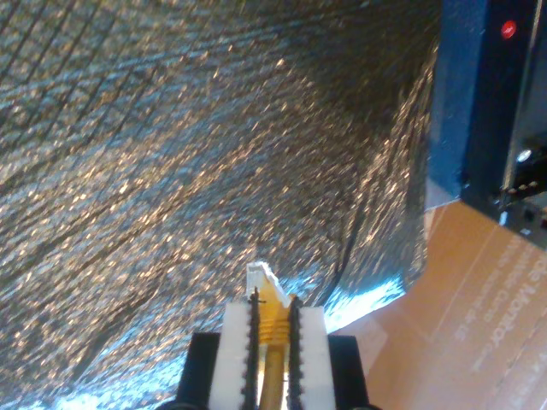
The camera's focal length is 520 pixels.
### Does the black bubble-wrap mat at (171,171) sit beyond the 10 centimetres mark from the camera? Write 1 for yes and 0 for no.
1

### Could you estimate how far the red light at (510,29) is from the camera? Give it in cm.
36.7 centimetres

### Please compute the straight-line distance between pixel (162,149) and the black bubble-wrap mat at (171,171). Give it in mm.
12 millimetres

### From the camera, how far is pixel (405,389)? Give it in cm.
124.2 centimetres

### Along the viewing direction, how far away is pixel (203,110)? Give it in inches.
10.5 inches

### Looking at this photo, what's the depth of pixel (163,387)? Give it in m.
0.313 metres

